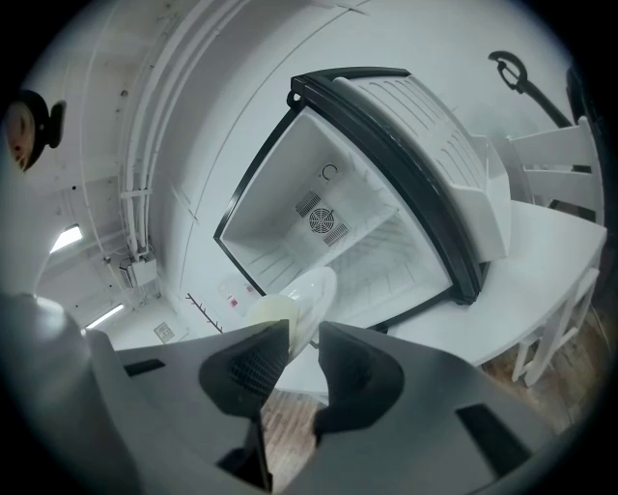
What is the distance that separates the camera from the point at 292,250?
54.3 cm

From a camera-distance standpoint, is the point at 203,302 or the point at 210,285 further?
the point at 203,302

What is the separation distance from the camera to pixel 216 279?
1.61 meters

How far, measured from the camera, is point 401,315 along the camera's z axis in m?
0.26

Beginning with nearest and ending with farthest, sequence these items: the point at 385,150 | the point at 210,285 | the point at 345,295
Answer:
the point at 385,150 → the point at 345,295 → the point at 210,285

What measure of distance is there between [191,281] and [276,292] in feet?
7.77

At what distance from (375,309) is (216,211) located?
1.45 metres

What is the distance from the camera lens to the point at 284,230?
1.737 ft

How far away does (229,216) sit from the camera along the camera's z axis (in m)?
0.33

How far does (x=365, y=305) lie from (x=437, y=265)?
0.20 meters

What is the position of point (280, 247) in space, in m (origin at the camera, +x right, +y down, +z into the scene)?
(-0.092, -0.005, 0.520)

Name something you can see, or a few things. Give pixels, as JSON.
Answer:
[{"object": "plate", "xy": [306, 292]}]

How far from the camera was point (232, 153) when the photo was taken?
965 mm

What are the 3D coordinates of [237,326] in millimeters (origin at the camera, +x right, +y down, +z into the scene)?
(-964, 1077, 1800)

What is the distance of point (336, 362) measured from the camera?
0.290ft

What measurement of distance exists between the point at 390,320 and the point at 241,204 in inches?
16.58

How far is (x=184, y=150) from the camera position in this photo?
1118mm

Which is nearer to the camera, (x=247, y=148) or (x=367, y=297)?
(x=367, y=297)
